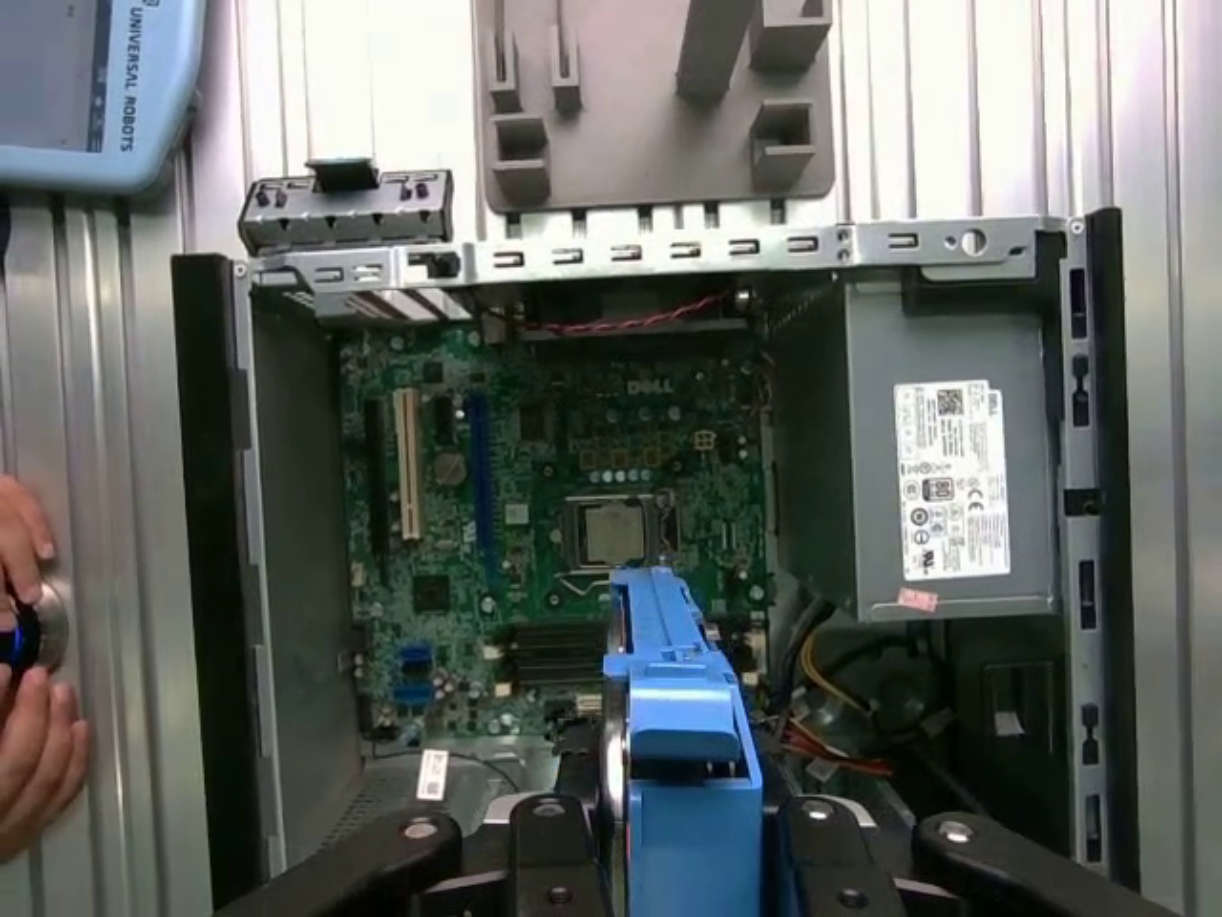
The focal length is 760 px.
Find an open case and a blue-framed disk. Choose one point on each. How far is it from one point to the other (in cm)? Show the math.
Open case: at (212, 575), depth ≈ 28.7 cm
Blue-framed disk: at (678, 698), depth ≈ 12.7 cm
Gap across the image ≈ 16.4 cm
Depth gap = 28.7 - 12.7 = 16.0 cm
Distance = √(gap across the image² + depth gap²) = √(16.4² + 16.0²) = 22.9 cm
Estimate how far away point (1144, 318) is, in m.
0.450
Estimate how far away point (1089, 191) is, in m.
0.450
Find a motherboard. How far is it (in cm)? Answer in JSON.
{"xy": [556, 480], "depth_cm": 44.2}
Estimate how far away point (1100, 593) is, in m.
0.288
